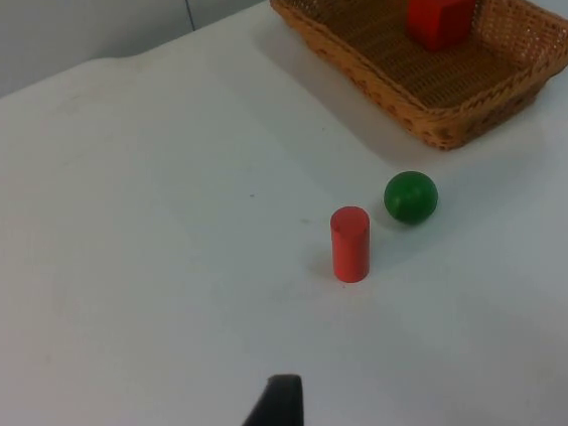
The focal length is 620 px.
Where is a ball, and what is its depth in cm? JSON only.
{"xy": [410, 196], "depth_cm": 50.6}
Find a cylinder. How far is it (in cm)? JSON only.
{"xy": [349, 245], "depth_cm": 46.1}
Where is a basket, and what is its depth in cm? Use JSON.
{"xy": [445, 122], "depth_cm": 52.1}
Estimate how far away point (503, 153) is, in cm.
57.7
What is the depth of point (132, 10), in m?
0.725
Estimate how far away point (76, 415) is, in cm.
43.9
